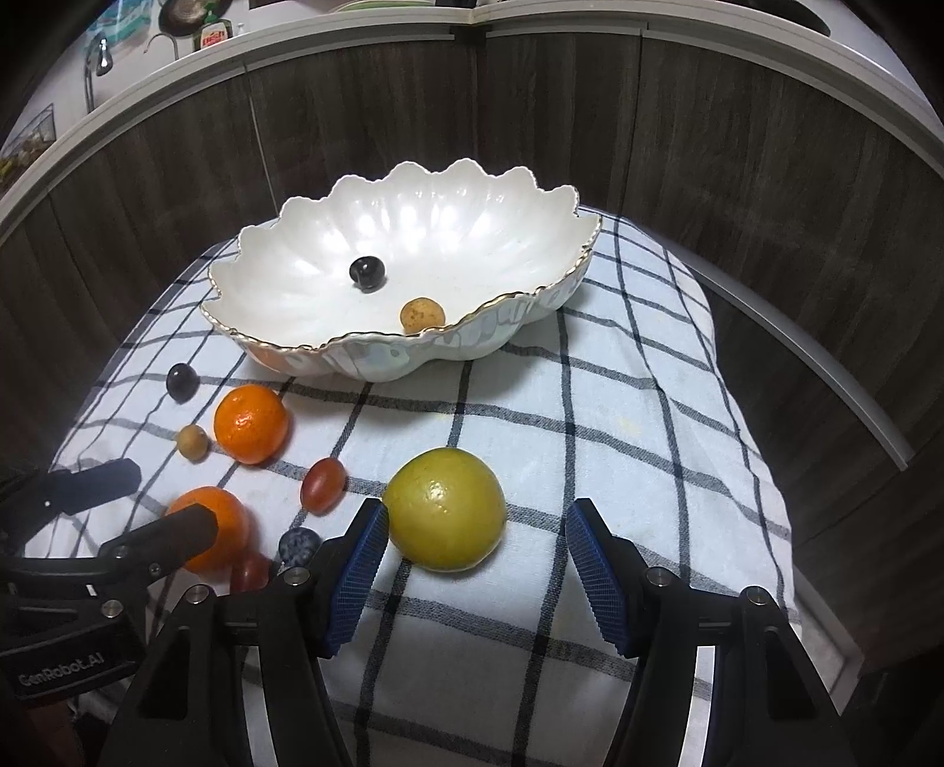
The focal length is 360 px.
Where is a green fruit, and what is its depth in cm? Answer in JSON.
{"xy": [443, 501], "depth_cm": 11.9}
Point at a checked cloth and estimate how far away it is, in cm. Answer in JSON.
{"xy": [607, 400], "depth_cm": 19.3}
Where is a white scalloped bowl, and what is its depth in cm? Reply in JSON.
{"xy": [500, 249], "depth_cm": 29.0}
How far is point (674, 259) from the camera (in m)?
0.313
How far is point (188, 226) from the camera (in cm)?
41.1
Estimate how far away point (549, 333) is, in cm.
23.3
